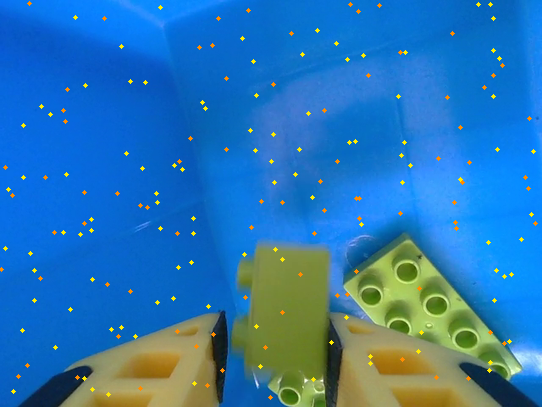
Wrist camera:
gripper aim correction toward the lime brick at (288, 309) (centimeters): right: 0.4 / up: 1.3
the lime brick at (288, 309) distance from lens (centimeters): 8.3
